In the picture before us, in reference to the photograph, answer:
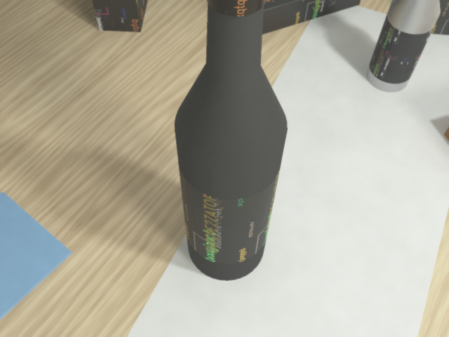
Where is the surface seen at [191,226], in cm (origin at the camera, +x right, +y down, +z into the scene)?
(-2.7, 4.8, 39.2)

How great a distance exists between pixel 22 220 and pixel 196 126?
0.276m

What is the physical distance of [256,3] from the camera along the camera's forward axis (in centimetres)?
22.9

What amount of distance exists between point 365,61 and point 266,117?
38.7 cm

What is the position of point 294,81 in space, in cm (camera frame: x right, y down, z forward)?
(8.8, -10.9, 60.2)

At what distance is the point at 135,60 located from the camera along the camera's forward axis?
0.620 metres

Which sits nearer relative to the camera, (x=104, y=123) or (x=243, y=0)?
(x=243, y=0)

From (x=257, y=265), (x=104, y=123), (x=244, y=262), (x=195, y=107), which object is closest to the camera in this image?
(x=195, y=107)

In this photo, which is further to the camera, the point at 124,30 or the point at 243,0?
the point at 124,30

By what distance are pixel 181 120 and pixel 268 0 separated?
0.385 meters

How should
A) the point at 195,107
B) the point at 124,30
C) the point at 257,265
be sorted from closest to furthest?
the point at 195,107 < the point at 257,265 < the point at 124,30

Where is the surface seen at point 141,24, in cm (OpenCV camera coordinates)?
(-11.4, -19.6, 65.2)

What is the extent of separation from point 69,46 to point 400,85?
43.0 cm

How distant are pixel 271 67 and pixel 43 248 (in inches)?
13.81

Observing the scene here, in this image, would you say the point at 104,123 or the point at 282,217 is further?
the point at 104,123

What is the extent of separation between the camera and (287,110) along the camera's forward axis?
57.4 centimetres

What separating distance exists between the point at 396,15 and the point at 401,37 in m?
0.026

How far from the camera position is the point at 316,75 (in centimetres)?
60.9

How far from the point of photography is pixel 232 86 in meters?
0.269

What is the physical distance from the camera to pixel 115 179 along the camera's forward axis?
51.5cm

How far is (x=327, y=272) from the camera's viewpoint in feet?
1.502

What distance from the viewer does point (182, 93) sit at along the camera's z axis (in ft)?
1.931

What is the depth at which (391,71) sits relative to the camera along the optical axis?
567mm
